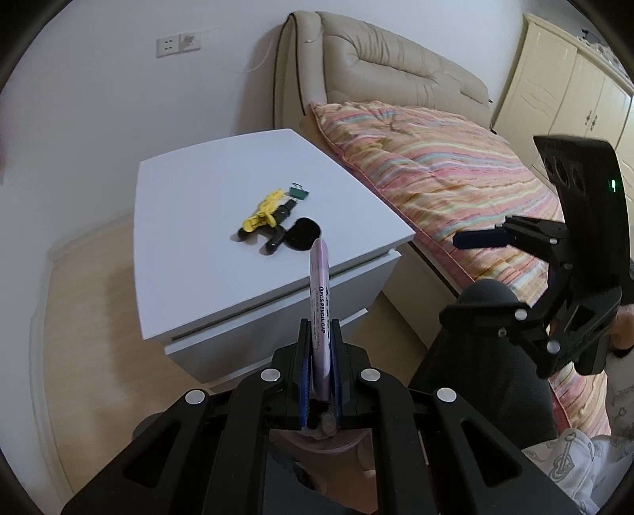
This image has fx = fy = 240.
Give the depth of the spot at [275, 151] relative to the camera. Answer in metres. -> 0.41 metres from the camera.
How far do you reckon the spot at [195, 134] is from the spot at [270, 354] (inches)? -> About 37 inches apart.
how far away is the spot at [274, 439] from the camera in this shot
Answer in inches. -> Close to 19 inches.
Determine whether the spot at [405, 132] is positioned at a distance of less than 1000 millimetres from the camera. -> Yes
